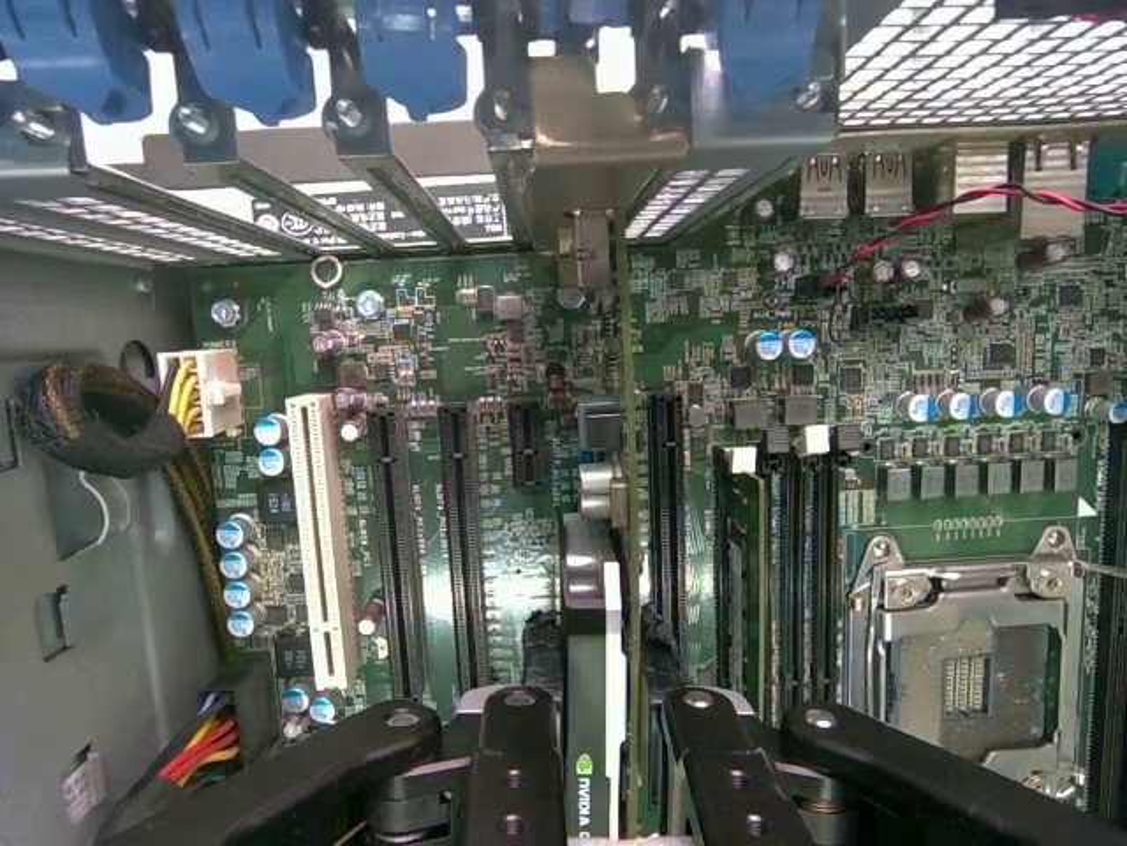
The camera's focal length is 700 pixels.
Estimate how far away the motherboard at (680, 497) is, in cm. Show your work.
True size ~ 27.4 cm
Edge pixels: (217, 481), (1103, 513)
Apparent size = sqrt((1103 - 217)**2 + (513 - 481)**2) = 887 px
Depth = focal length * true size / apparent size = 700 * 27.4 / 887 = 21.6 cm
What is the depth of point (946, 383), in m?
0.21
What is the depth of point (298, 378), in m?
0.20
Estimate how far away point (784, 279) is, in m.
0.20
